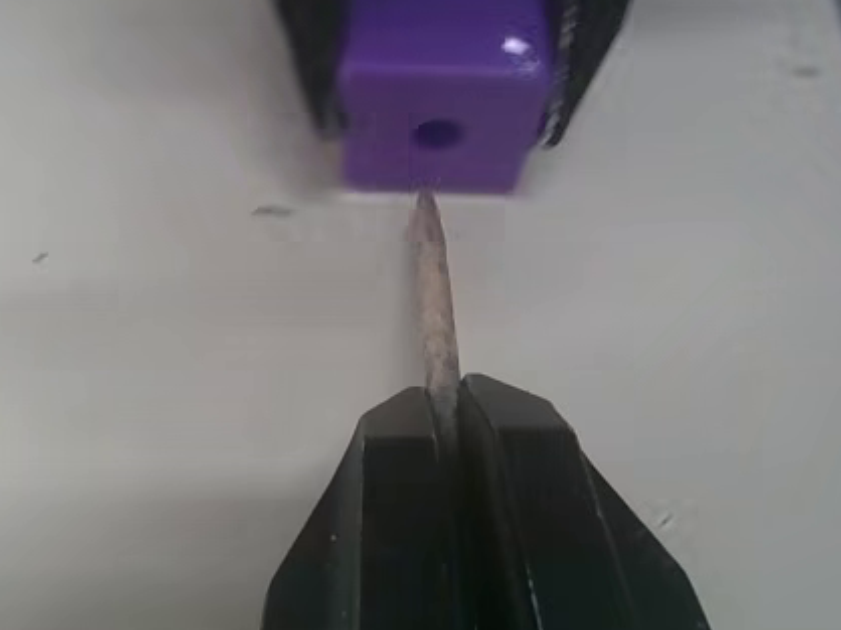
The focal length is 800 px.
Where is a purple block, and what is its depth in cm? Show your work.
Pixel: (445, 61)
Opposite edges: (343, 52), (550, 56)
Size in pixels = √((550 − 343)² + (56 − 52)²) = 207 px
Physical size ≈ 2.6 cm
Distance from the camera = focal length × physical size / size in pixels = 800 × 2.6 / 207 = 10.0 cm
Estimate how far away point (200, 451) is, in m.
0.11
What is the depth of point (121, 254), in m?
0.12
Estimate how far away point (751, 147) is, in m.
0.13
